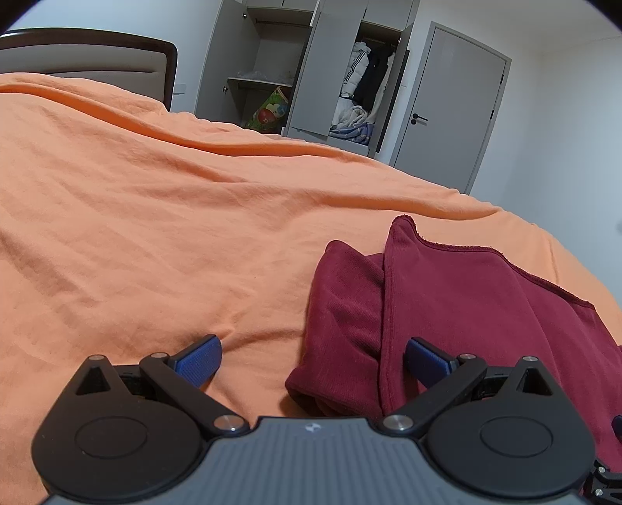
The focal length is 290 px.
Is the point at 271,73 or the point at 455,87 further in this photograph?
the point at 271,73

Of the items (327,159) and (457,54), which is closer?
(327,159)

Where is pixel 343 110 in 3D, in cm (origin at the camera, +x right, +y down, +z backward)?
(29.6, -155.4, -255.5)

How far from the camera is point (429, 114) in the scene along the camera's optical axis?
7.797ft

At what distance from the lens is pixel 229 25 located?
2071 millimetres

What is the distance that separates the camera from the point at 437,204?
1.557ft

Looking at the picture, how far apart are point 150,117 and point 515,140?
3.15 m

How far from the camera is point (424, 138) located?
2507 millimetres

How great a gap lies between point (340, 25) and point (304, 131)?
47.48 inches

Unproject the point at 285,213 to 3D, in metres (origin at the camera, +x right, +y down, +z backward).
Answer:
(-0.031, -0.058, -0.304)

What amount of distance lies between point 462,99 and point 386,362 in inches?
119.73

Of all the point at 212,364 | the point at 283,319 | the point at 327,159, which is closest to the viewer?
the point at 212,364

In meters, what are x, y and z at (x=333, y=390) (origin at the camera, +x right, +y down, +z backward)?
(0.008, 0.052, -0.115)

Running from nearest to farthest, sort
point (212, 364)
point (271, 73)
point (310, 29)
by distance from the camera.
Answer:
point (212, 364)
point (310, 29)
point (271, 73)

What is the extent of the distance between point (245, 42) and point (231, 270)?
349.0cm

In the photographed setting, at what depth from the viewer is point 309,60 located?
2.30 metres

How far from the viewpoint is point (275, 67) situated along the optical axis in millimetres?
2867

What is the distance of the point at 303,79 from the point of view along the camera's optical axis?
7.936 feet

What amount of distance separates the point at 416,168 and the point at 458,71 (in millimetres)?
1163

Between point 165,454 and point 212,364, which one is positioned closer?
point 165,454

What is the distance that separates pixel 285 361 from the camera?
0.461 feet

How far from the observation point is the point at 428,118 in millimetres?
2401

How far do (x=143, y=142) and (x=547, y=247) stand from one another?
33.74 inches
